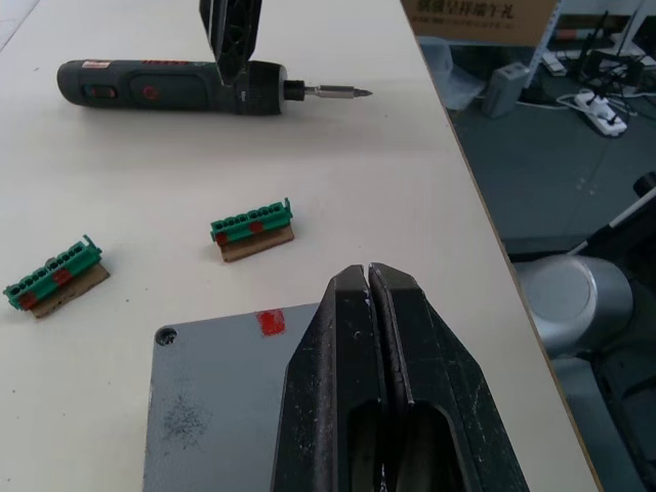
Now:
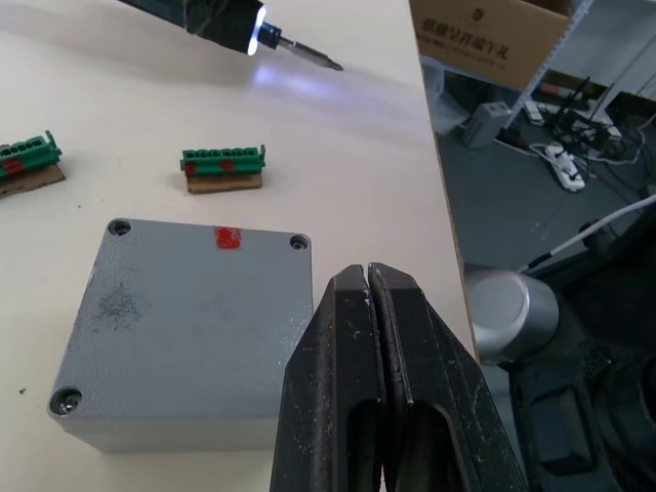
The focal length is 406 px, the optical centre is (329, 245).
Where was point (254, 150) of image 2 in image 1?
[279, 205]
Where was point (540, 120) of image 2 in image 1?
[562, 70]
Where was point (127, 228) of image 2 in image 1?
[173, 333]
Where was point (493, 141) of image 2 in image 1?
[516, 105]
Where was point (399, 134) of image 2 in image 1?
[420, 146]
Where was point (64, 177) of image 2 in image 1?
[108, 274]
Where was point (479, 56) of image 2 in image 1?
[482, 22]
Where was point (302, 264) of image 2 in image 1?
hidden
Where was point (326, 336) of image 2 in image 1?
on the gripper
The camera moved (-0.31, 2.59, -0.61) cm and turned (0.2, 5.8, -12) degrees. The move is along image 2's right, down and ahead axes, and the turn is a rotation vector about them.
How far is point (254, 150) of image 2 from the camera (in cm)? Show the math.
In image 1: (279, 205)
Lens distortion: small
Without the rotation = (279, 205) rotated by (-0.2, -5.8, 12) degrees = (246, 192)
Disparity in y = 192 − 150 = 42 px
Pixels from centre = 192 − 245 = -53 px
Depth = (focal length × move down − pixels from centre × move ahead) / disparity = (406 × 2.59 − (-53) × (-0.61)) / 42 = (1051.54 − 32.33) / 42 = 1019.21 / 42 = 24.3 cm
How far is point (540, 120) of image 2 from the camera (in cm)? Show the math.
In image 1: (562, 70)
Lens distortion: small
Without the rotation = (562, 70) rotated by (-0.2, -5.8, 12) degrees = (539, 126)
Disparity in y = 126 − 120 = 6 px, too small to triangulate
Depth by eye ≈ 160.8 cm
